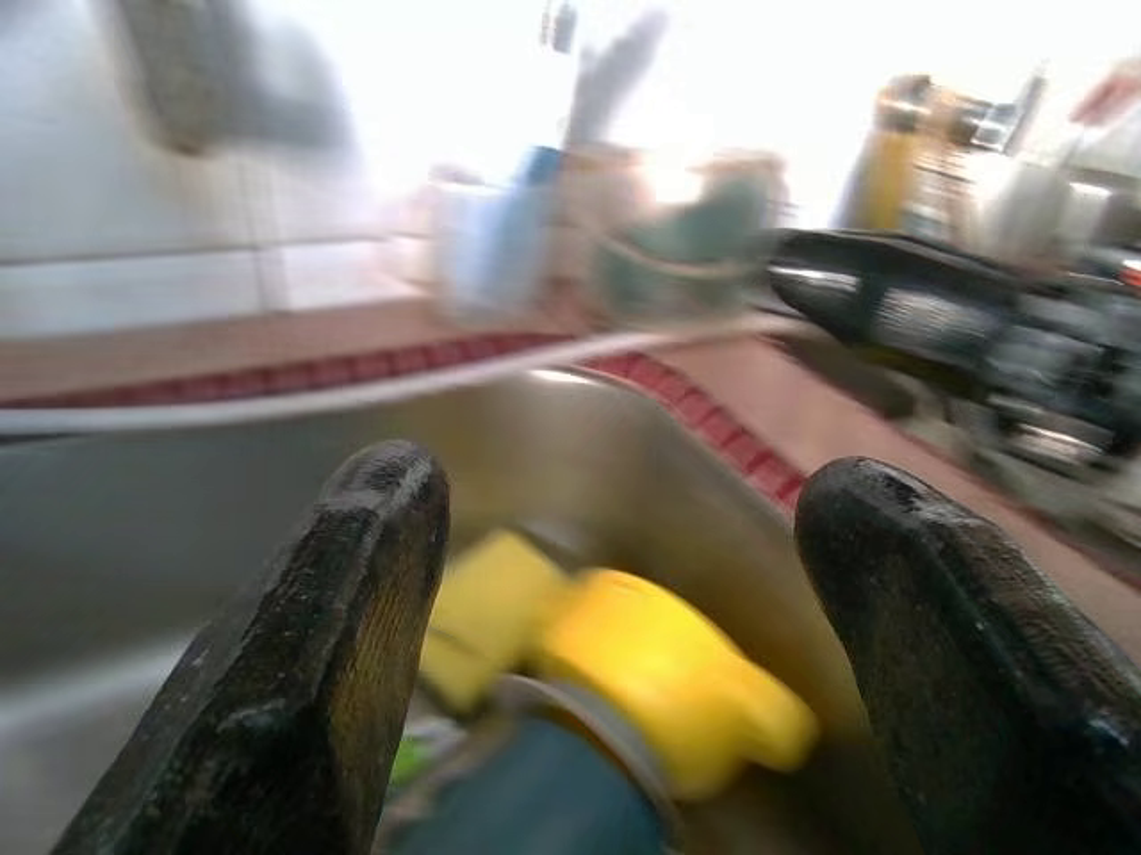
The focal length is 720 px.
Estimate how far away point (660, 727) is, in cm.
27.9
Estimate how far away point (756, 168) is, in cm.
36.5
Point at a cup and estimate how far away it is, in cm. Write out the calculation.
Location: (669, 684)
Edge pixels: (563, 597), (756, 763)
Size in pixels = √((756 − 563)² + (763 − 597)²) = 255 px
Physical size ≈ 10.6 cm
Depth = focal length × physical size / size in pixels = 720 × 10.6 / 255 = 29.9 cm
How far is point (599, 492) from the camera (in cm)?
39.7
